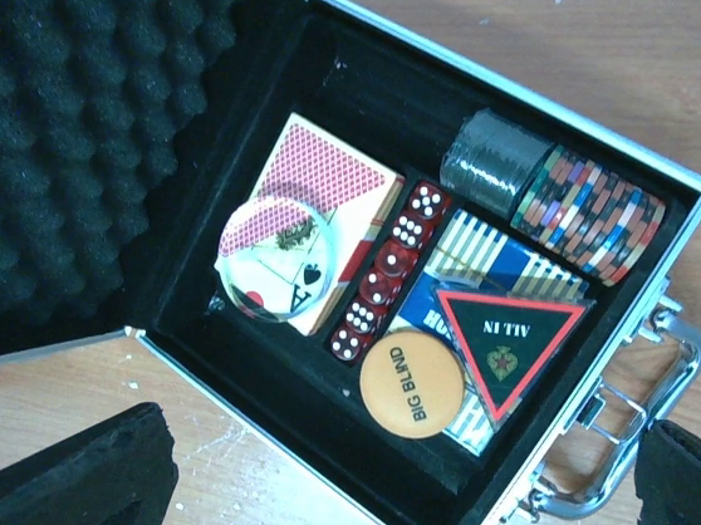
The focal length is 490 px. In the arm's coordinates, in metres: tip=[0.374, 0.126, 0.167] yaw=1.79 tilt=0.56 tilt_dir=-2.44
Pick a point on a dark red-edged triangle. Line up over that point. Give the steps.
Dark red-edged triangle: at (498, 329)
Going straight down, the gripper lands at: (488, 343)
Error right in the picture: about 0.004 m
Error up in the picture: about 0.006 m
Picture right, in the arm's axes = (cos(yaw), sin(yaw)) = (cos(1.79), sin(1.79)) = (-0.217, 0.976)
Picture up, in the arm's axes = (-sin(yaw), cos(yaw)) = (-0.976, -0.217)
Move = error right * picture right + error up * picture up = 0.004 * (-0.217, 0.976) + 0.006 * (-0.976, -0.217) = (-0.007, 0.003) m
Goal = tip + move = (0.374, 0.126) + (-0.007, 0.003) = (0.367, 0.129) m
Distance to move = sqrt((-0.007)^2 + 0.003^2) = 0.008 m
Already lined up (within 0.02 m)? 0.008 < 0.02, so yes
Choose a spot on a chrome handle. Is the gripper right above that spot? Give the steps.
Chrome handle: at (576, 505)
Going straight down, the gripper lands at: (488, 343)
Error right in the picture: about 0.035 m
Error up in the picture: about -0.076 m
Picture right, in the arm's axes = (cos(yaw), sin(yaw)) = (cos(1.79), sin(1.79)) = (-0.217, 0.976)
Picture up, in the arm's axes = (-sin(yaw), cos(yaw)) = (-0.976, -0.217)
Move = error right * picture right + error up * picture up = 0.035 * (-0.217, 0.976) + (-0.076) * (-0.976, -0.217) = (0.067, 0.051) m
Goal = tip + move = (0.374, 0.126) + (0.067, 0.051) = (0.441, 0.177) m
Distance to move = sqrt(0.067^2 + 0.051^2) = 0.084 m
Lined up (within 0.02 m)? 0.084 >= 0.02, so no
